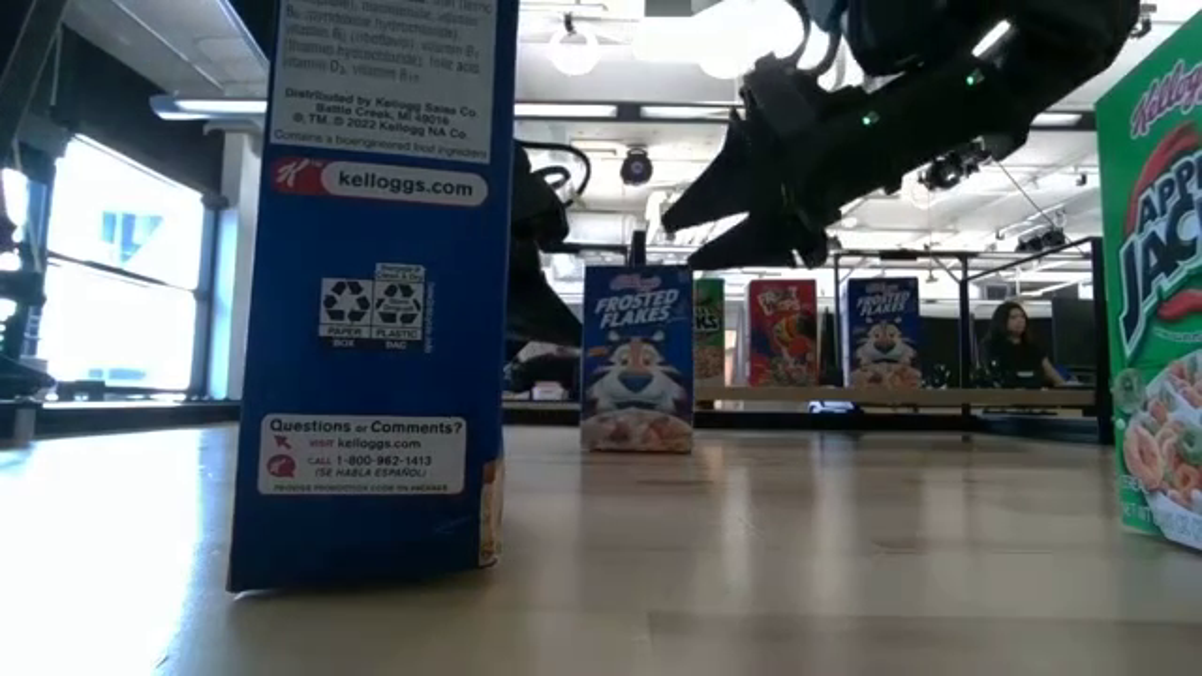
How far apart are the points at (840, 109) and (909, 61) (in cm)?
5.7
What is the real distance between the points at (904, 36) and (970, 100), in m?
0.054
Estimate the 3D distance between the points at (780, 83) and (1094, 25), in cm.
18.5
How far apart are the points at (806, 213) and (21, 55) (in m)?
0.530
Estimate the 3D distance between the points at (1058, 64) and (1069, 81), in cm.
1.2
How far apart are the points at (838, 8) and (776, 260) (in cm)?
16.4
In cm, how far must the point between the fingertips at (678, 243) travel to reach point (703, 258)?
3.5
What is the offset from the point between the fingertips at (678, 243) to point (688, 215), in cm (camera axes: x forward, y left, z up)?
-4.4, 0.0, 1.1
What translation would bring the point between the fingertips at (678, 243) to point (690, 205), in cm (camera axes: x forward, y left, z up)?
-4.4, -0.1, 1.7
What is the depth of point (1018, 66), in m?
0.365
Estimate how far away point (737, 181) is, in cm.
37.0
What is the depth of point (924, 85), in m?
0.362
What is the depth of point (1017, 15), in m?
0.349
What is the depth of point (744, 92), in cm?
33.1
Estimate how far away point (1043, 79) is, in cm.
36.0
